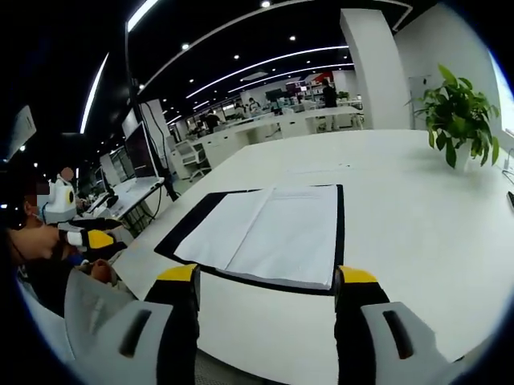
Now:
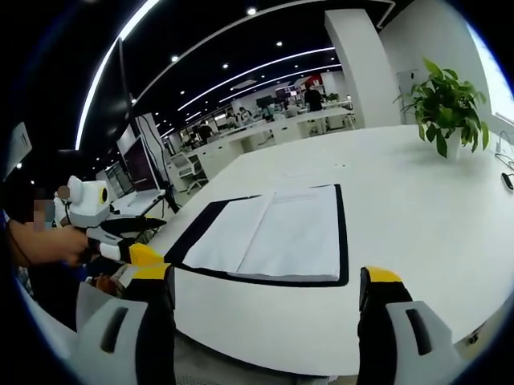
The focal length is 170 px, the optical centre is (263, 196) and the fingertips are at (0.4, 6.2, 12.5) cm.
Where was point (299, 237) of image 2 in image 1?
[295, 239]
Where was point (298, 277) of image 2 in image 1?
[289, 281]
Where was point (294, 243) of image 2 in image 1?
[289, 244]
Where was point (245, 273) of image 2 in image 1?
[234, 272]
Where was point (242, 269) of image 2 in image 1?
[231, 266]
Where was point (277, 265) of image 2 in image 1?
[269, 266]
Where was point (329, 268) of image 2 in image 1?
[322, 275]
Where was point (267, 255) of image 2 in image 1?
[259, 254]
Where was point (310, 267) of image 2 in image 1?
[302, 272]
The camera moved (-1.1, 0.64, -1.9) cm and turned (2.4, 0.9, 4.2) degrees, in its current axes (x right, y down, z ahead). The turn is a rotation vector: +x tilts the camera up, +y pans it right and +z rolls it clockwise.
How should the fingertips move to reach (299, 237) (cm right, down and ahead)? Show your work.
Same point in image 1: (295, 239)
Lens distortion: small
Corrected for the turn = (295, 239) rotated by (-2.4, -0.9, -4.2) degrees = (296, 244)
Parallax in y = 244 - 237 = 7 px, too small to triangulate
Depth by eye ~ 32.2 cm
Right of the camera ~ 7.1 cm
Down from the camera ~ 8.0 cm
From the fingertips = (right, down, depth) - fingertips = (7.1, 8.0, 32.2) - (0.4, 6.2, 12.5) = (6.7, 1.8, 19.7) cm
Would the fingertips close on that exact spot? no
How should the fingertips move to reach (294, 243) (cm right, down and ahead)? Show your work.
Same point in image 1: (289, 244)
Lens distortion: small
Corrected for the turn = (289, 244) rotated by (-2.4, -0.9, -4.2) degrees = (290, 250)
Parallax in y = 250 - 243 = 7 px, too small to triangulate
Depth by eye ~ 31.5 cm
Right of the camera ~ 5.9 cm
Down from the camera ~ 9.0 cm
From the fingertips = (right, down, depth) - fingertips = (5.9, 9.0, 31.5) - (0.4, 6.2, 12.5) = (5.5, 2.8, 19.0) cm
Would the fingertips close on that exact spot? no
